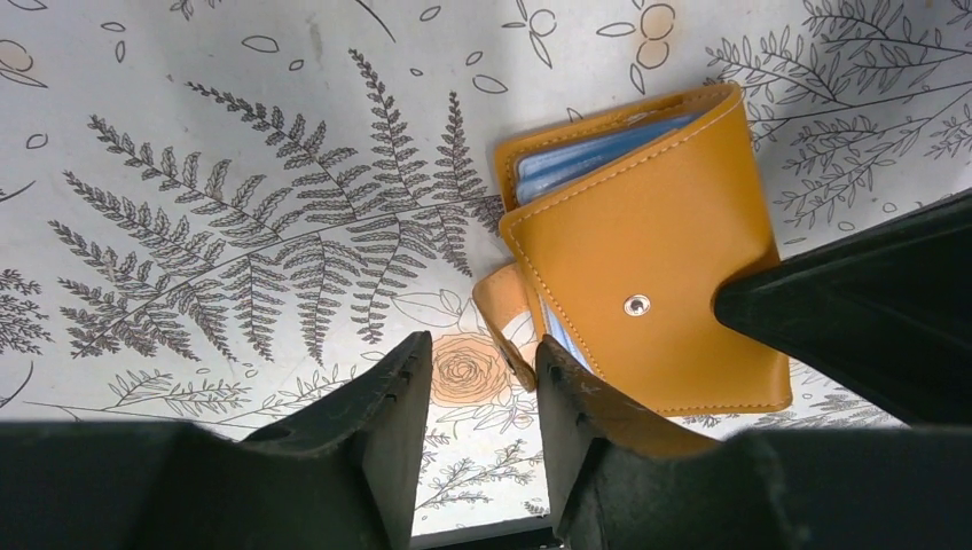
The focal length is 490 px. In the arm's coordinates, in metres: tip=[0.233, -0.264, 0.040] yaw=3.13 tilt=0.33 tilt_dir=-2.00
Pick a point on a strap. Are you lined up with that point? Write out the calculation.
Strap: at (498, 291)
Spot straight below the gripper: (470, 290)
Gap right in the image ≈ 0.009 m
Gap up in the image ≈ 0.000 m
Image right, in the arm's axes = (cos(yaw), sin(yaw)) = (cos(3.13), sin(3.13)) = (-1.000, 0.012)
Image up, in the arm's axes = (-sin(yaw), cos(yaw)) = (-0.012, -1.000)
Move = gap right · image right + gap up · image up = 0.009 · (-1.000, 0.012) + 0.000 · (-0.012, -1.000) = (-0.009, 0.000) m
Goal = tip + move = (0.233, -0.264) + (-0.009, 0.000) = (0.224, -0.264) m
Distance to move = √((-0.009)² + 0.000²) = 0.009 m
Lined up (within 0.02 m)? 0.009 < 0.02, so yes
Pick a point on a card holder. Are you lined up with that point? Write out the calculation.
Card holder: at (629, 243)
Spot straight below the gripper: (470, 290)
Gap right in the image ≈ 0.047 m
Gap up in the image ≈ 0.026 m
Image right, in the arm's axes = (cos(yaw), sin(yaw)) = (cos(3.13), sin(3.13)) = (-1.000, 0.012)
Image up, in the arm's axes = (-sin(yaw), cos(yaw)) = (-0.012, -1.000)
Move = gap right · image right + gap up · image up = 0.047 · (-1.000, 0.012) + 0.026 · (-0.012, -1.000) = (-0.047, -0.025) m
Goal = tip + move = (0.233, -0.264) + (-0.047, -0.025) = (0.186, -0.289) m
Distance to move = √((-0.047)² + (-0.025)²) = 0.053 m
Lined up (within 0.02 m)? 0.053 ≥ 0.02, so no
